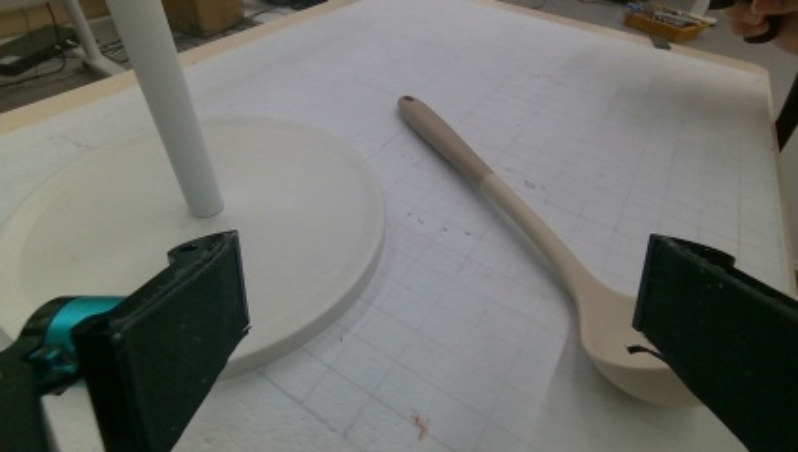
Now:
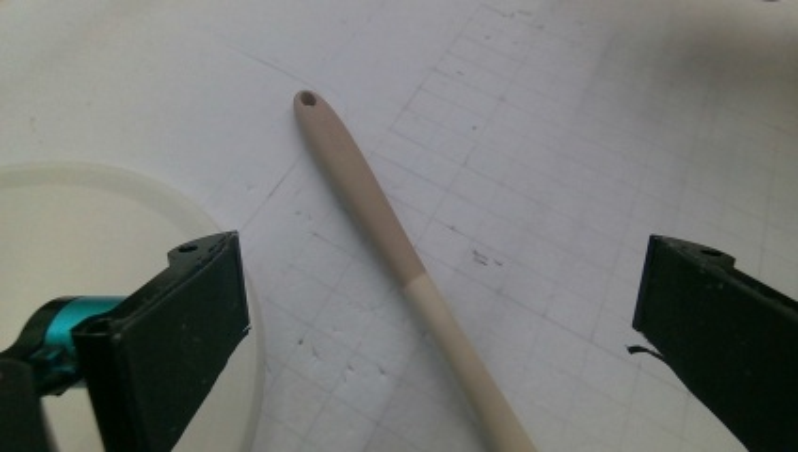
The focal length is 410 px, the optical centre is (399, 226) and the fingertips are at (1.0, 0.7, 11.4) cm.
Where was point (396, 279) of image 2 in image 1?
[474, 180]
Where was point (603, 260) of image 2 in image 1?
[619, 193]
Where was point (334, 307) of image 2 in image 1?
[431, 200]
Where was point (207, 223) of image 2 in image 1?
[349, 148]
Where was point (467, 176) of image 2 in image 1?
[516, 146]
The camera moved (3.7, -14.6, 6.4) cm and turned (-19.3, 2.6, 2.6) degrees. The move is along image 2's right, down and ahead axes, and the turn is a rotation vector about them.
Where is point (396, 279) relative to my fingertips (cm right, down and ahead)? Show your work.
In image 1: (474, 180)
Lens distortion: small
Without the rotation = (474, 180) rotated by (19.3, -2.6, -2.6) degrees = (456, 26)
Shift in y = 26 - 279 = -253 px
Pixels from centre = 26 - 226 = -200 px
Depth = (focal length · move down - pixels from centre · move ahead) / shift = (410 · (-14.6) - (-200) · 6.4) / (-253) = (-5986 - (-1280)) / (-253) = -4706 / (-253) = 18.6 cm
Right of the camera = (x - centre x) · depth / focal length = (396 - 399) · 18.6 / 410 = -0.1 cm
Down from the camera = (y - centre y) · depth / focal length = (279 - 226) · 18.6 / 410 = 2.4 cm
Offset = (right, down, depth) - fingertips = (-0.1, 2.4, 18.6) - (1.0, 0.7, 11.4) = (-1.1, 1.7, 7.2) cm
Between the fingers? no
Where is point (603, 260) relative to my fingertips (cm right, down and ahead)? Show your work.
In image 1: (619, 193)
Lens distortion: small
Without the rotation = (619, 193) rotated by (19.3, -2.6, -2.6) degrees = (609, 36)
Shift in y = 36 - 260 = -224 px
Pixels from centre = 36 - 226 = -190 px
Depth = (focal length · move down - pixels from centre · move ahead) / shift = (410 · (-14.6) - (-190) · 6.4) / (-224) = (-5986 - (-1216)) / (-224) = -4770 / (-224) = 21.3 cm
Right of the camera = (x - centre x) · depth / focal length = (603 - 399) · 21.3 / 410 = 10.6 cm
Down from the camera = (y - centre y) · depth / focal length = (260 - 226) · 21.3 / 410 = 1.8 cm
Offset = (right, down, depth) - fingertips = (10.6, 1.8, 21.3) - (1.0, 0.7, 11.4) = (9.6, 1.1, 9.9) cm
Between the fingers? no
